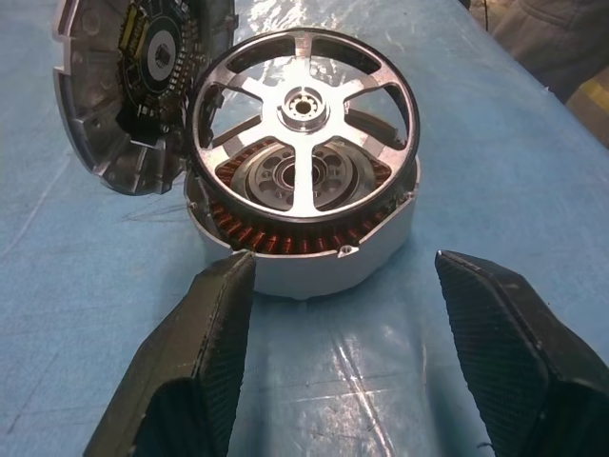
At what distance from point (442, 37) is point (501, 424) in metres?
0.304

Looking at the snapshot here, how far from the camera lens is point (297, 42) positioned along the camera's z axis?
0.143m

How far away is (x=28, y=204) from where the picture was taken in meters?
0.205

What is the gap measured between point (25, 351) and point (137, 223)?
0.072 metres

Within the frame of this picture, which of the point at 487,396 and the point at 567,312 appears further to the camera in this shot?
the point at 567,312

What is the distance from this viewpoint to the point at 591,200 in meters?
0.170

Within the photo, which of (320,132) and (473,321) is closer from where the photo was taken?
(473,321)

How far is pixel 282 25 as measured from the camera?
13.29 inches

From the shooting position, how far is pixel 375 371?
0.129 metres

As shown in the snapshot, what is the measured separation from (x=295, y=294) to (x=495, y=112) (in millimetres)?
173

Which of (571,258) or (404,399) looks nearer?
(404,399)

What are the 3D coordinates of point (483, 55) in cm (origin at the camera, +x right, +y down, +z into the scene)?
(13.1, -12.8, 27.1)

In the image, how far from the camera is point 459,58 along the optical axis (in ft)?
0.889

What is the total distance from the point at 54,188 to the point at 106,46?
14.7 cm

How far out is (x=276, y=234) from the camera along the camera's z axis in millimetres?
129

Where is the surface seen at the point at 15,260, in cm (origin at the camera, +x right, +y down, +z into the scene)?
(-14.0, 1.5, 17.8)

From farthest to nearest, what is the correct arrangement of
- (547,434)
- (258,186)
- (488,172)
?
(488,172) > (258,186) > (547,434)

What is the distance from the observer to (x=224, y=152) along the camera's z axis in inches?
5.20

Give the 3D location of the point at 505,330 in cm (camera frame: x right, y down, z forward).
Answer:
(3.8, 1.9, 7.0)

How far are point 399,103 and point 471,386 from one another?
0.098 metres

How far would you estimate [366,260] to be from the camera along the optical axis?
133 millimetres

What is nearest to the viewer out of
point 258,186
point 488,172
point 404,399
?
point 404,399

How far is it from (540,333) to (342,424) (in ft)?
0.250
